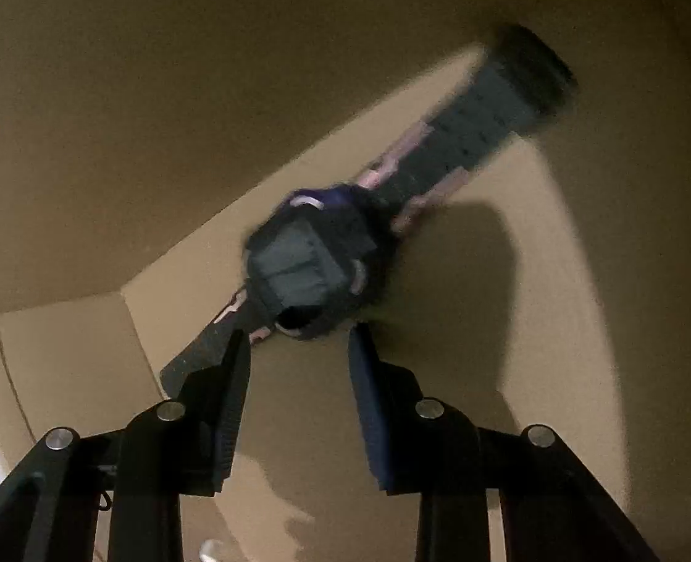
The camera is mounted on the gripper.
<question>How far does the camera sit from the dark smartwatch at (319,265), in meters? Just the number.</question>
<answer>0.098</answer>
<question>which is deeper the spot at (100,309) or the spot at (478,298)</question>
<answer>spot at (100,309)</answer>
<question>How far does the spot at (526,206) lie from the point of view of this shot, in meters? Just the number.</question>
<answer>0.083</answer>
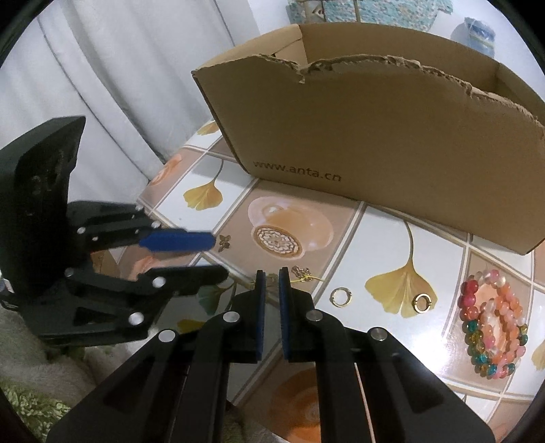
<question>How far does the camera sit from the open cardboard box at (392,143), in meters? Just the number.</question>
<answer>0.094</answer>
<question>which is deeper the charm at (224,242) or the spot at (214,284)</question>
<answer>charm at (224,242)</answer>
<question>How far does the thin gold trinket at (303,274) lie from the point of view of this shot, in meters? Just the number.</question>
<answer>0.135</answer>
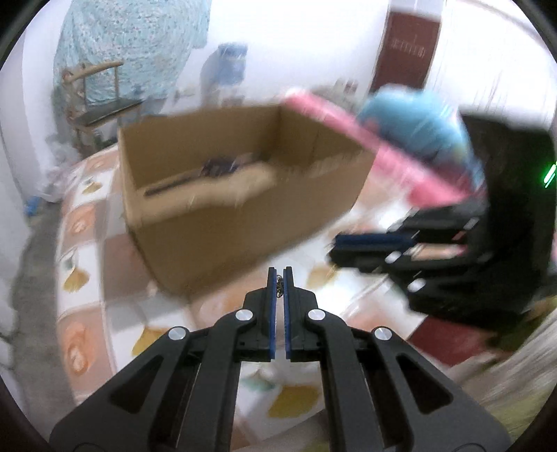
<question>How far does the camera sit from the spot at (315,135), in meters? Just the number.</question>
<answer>0.346</answer>
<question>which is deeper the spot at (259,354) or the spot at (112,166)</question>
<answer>spot at (112,166)</answer>
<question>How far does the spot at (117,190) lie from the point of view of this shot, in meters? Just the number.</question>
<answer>0.289</answer>
